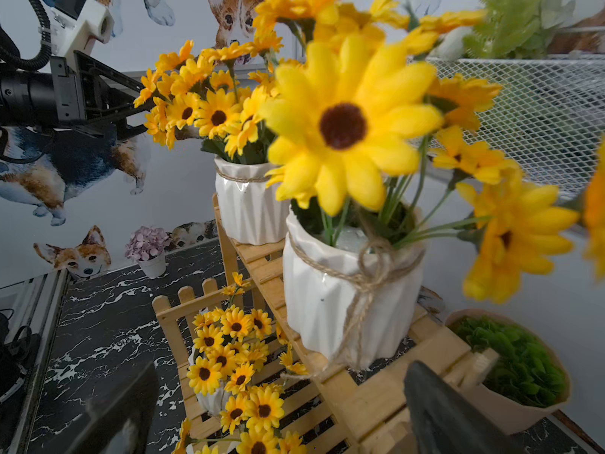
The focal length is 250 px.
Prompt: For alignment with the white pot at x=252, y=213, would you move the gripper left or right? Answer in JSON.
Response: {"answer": "left"}

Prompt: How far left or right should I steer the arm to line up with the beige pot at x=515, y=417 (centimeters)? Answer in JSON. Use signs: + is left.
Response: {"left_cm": -27}

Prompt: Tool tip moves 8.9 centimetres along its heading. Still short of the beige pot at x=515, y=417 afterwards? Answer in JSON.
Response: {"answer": true}

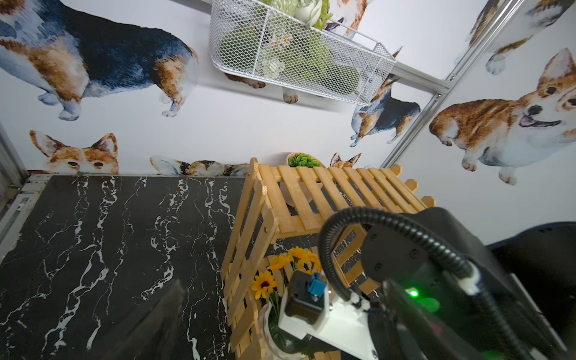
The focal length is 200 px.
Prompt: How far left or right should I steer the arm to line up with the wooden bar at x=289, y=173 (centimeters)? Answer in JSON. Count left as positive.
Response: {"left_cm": -1}

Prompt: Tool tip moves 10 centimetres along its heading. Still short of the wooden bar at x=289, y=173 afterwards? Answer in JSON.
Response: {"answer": true}

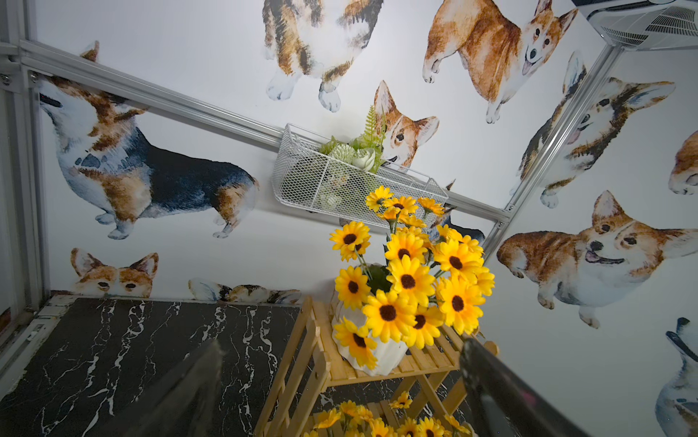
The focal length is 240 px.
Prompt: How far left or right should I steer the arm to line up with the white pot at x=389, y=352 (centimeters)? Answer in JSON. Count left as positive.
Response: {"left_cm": -5}

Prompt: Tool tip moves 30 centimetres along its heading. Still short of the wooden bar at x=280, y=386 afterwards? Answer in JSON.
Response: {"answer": false}

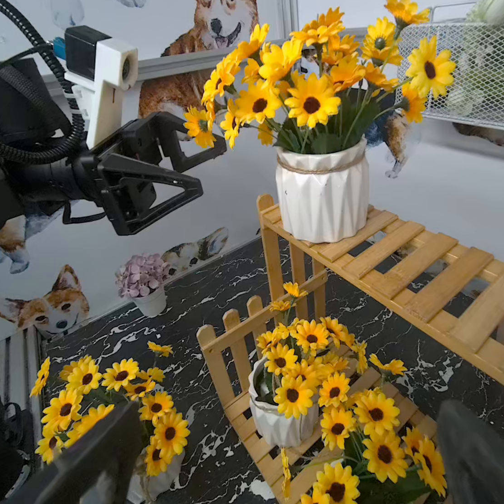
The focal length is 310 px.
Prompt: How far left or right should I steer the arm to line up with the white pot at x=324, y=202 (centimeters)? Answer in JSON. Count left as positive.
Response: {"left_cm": -3}

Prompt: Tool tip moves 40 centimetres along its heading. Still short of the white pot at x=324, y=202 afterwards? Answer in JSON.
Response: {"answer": false}

